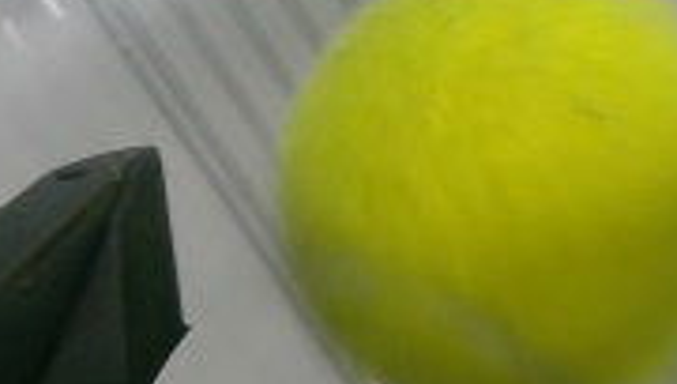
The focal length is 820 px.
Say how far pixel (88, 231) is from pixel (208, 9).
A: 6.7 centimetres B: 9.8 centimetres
B
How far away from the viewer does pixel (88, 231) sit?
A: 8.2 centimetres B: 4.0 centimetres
A
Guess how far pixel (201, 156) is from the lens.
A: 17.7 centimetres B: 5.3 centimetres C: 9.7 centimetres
A
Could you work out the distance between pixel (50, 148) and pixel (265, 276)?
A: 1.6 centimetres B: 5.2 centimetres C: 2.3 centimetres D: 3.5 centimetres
B
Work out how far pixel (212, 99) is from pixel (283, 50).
1.8 centimetres.
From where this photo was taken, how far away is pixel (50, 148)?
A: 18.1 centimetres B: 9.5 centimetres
A
